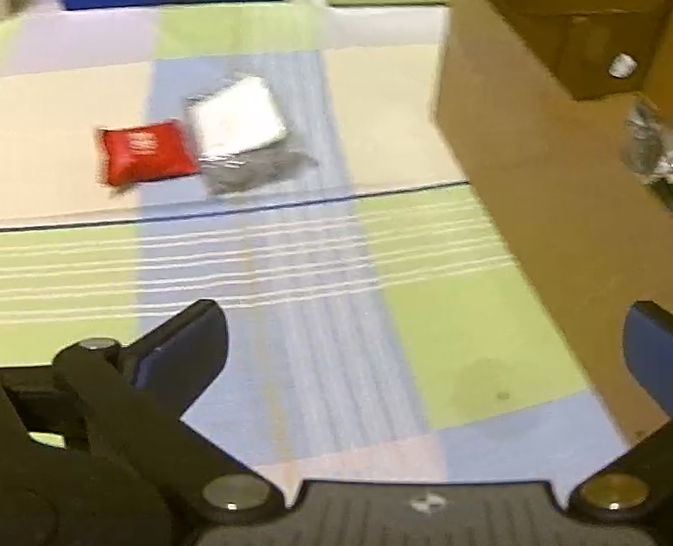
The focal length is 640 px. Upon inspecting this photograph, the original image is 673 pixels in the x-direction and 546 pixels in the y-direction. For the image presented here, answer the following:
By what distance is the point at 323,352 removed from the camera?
0.352m

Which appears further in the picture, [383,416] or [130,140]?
[130,140]

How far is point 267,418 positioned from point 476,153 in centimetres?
21.7

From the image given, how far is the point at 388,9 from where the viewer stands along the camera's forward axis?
1.882ft

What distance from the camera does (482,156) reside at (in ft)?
1.324

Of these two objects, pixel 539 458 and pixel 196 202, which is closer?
pixel 539 458

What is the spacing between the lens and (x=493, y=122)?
0.376 meters

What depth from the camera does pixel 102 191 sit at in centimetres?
41.6

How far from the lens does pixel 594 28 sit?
0.436m

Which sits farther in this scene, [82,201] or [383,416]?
[82,201]

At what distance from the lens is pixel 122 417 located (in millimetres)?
83

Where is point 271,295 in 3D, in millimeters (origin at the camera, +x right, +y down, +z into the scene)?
(-38, 14, 375)

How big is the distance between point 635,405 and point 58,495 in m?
0.300

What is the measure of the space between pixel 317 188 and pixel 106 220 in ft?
0.469

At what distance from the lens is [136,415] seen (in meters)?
0.083

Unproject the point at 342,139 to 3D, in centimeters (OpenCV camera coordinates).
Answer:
(0.4, -9.6, 46.0)

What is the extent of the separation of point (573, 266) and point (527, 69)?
109 mm

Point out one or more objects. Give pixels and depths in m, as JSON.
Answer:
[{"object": "silver-and-white packet", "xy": [243, 130], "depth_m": 0.412}, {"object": "open cardboard box", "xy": [519, 126], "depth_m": 0.347}, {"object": "red packet", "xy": [146, 152], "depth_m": 0.413}]
